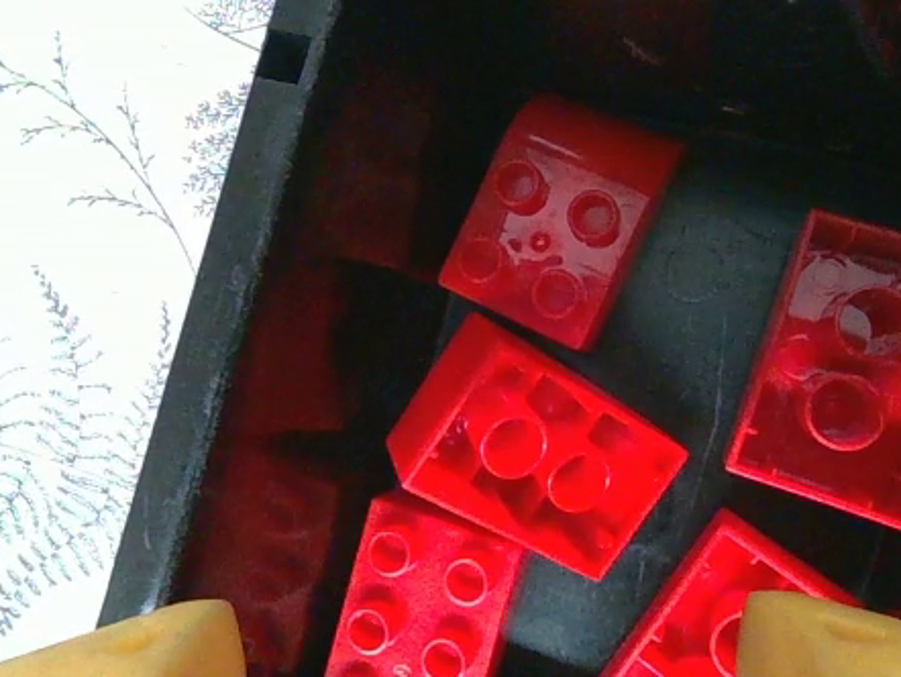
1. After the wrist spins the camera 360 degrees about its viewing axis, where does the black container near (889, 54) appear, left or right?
right
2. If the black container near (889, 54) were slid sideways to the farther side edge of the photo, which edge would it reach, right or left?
left
